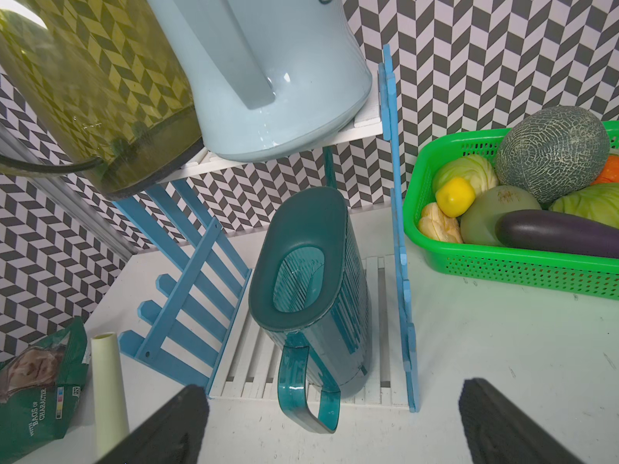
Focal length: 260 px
- Which is the more distant of point (115, 343) and point (47, 92)? Format: JSON
- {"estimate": "point (115, 343)"}
- Tell me the distance from the camera to point (82, 383). Answer in cm. Format: JSON
- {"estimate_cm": 43.3}
- Camera distance of point (17, 231) (cm)? Format: JSON
- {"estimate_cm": 53.8}
- Can you tell how far point (122, 74) is from the camera (cm)? Format: JSON
- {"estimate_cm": 18.7}
- depth from camera for point (226, 371)
Answer in cm. Format: JSON
- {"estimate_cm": 38.9}
- What's the z-distance of point (100, 319) from the camera (cm)? Format: JSON
- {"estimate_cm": 53.8}
